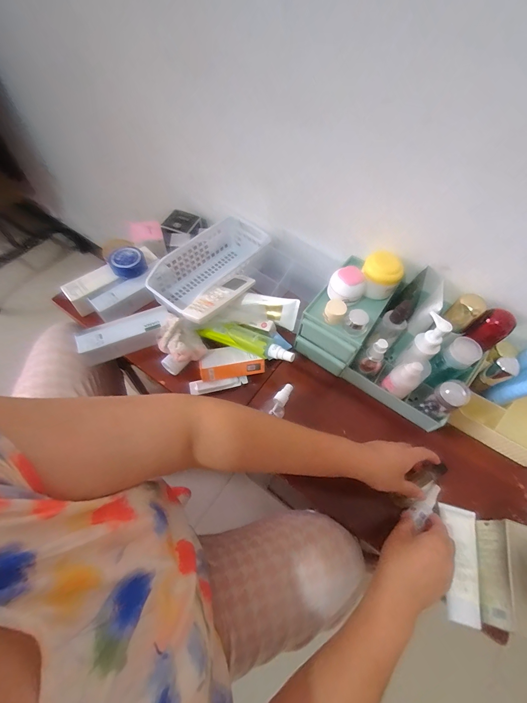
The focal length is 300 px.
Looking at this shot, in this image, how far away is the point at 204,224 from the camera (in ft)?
2.36

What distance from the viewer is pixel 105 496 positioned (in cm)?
26.3

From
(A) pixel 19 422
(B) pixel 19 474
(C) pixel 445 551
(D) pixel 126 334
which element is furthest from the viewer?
(D) pixel 126 334

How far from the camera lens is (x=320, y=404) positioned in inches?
23.13

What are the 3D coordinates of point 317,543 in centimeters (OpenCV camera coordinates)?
(7.4, 26.3, 41.1)

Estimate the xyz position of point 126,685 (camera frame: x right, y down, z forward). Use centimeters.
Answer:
(-9.8, 24.0, 21.5)

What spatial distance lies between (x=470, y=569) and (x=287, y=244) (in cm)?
60.5

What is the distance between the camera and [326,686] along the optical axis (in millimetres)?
298

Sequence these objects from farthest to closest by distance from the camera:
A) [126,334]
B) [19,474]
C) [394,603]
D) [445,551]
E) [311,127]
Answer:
[311,127]
[126,334]
[445,551]
[394,603]
[19,474]

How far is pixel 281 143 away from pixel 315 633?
997mm

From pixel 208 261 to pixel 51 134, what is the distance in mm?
538

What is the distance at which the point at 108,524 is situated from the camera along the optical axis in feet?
0.83

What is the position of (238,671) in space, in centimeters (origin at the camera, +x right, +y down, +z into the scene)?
(-3.2, 40.7, 38.2)

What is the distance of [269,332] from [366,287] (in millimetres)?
181

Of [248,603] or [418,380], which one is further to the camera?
[418,380]

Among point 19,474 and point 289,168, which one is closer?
point 19,474

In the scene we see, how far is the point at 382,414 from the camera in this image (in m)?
0.57

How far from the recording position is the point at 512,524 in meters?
0.40

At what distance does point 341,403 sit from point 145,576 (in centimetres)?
42.3

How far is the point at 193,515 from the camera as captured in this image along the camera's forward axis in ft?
2.83

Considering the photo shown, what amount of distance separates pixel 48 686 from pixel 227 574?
0.28m

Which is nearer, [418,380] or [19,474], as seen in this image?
[19,474]

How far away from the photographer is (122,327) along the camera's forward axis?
53.4 cm
